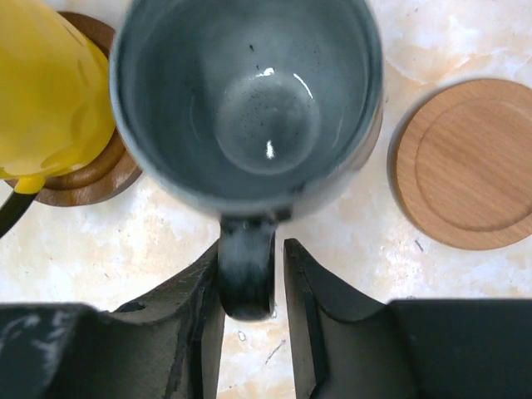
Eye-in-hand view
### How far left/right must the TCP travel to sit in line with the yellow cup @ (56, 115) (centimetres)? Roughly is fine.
Something like 8 cm to the left.

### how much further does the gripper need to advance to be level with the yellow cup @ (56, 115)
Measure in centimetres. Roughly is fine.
I'd say 3 cm.

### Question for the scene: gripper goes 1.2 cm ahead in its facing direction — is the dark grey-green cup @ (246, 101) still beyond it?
yep

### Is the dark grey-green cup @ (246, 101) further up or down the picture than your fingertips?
The dark grey-green cup @ (246, 101) is further up in the picture.

